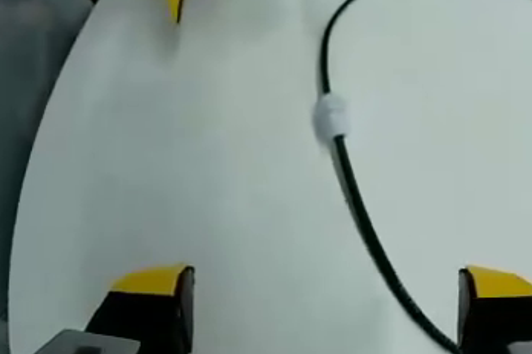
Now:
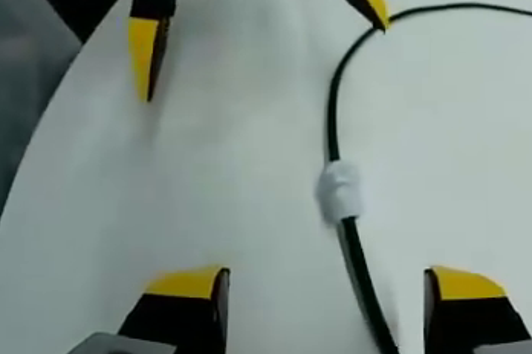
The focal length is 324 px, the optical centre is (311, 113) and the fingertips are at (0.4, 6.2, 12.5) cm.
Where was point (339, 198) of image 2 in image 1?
[331, 120]
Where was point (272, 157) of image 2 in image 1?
[275, 92]
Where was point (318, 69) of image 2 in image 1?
[311, 22]
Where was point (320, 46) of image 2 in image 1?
[313, 5]
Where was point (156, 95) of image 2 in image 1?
[180, 25]
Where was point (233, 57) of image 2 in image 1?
[235, 10]
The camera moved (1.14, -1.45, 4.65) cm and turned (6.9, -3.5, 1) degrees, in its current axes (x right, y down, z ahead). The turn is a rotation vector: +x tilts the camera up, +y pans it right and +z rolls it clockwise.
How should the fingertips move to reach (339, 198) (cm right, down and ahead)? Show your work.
Same point in image 1: (331, 120)
Lens distortion: too large to triangulate
Depth ~ 17.2 cm
Right of the camera = (x - centre x) * depth / focal length = (339 - 311) * 17.2 / 324 = 1.5 cm
Down from the camera = (y - centre y) * depth / focal length = (198 - 113) * 17.2 / 324 = 4.5 cm
Offset = (right, down, depth) - fingertips = (1.5, 4.5, 17.2) - (0.4, 6.2, 12.5) = (1.1, -1.7, 4.7) cm
Between the fingers? no
